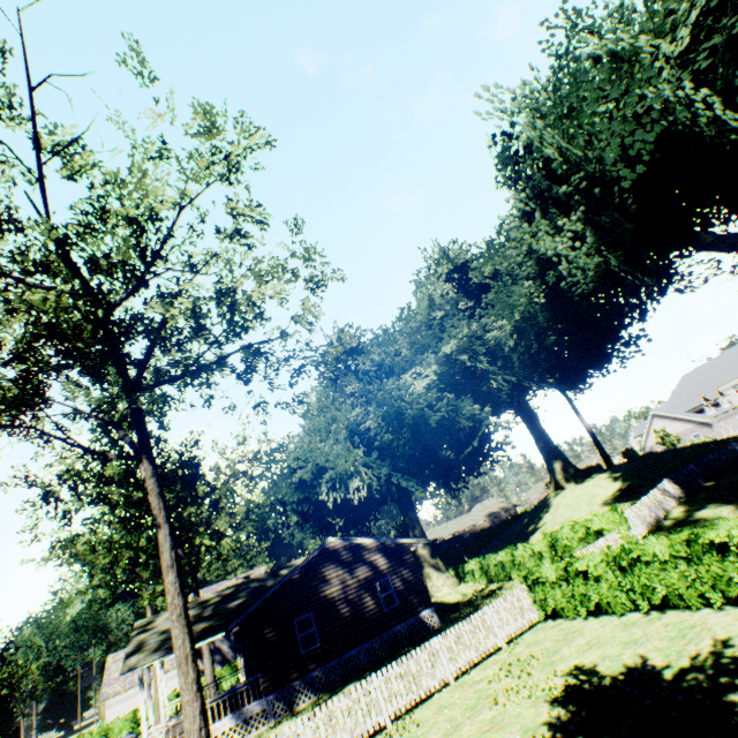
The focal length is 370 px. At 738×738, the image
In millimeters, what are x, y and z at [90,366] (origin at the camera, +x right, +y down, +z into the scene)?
(-11232, -116, 14883)

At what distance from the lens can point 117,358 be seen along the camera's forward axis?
535 inches

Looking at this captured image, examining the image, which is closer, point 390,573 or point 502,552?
point 390,573

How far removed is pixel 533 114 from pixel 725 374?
218 ft

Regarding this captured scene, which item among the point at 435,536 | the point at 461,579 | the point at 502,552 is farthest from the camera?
the point at 435,536

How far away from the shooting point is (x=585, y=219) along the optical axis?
18016 millimetres

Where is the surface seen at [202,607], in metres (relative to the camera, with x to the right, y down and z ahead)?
(-9.70, 13.86, 21.48)

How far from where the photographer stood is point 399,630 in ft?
69.7

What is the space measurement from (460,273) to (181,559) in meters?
40.6

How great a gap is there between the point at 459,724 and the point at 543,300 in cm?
2975

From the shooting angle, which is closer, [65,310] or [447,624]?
[65,310]

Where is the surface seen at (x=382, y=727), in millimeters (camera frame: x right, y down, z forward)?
(416, 11227, 11570)

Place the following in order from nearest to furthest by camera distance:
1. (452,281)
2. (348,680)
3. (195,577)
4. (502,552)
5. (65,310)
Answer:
(65,310)
(348,680)
(502,552)
(195,577)
(452,281)

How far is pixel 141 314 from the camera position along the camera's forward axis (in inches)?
474

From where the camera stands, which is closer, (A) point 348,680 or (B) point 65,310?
(B) point 65,310

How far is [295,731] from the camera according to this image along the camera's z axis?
1053cm

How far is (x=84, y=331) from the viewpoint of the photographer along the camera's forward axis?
1377 cm

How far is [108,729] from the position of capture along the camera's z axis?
104 feet

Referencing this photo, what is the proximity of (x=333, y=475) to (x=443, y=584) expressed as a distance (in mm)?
13828

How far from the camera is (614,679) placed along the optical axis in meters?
8.52

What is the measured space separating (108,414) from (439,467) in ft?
75.4

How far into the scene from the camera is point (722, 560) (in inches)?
371

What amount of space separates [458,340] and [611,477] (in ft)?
61.9
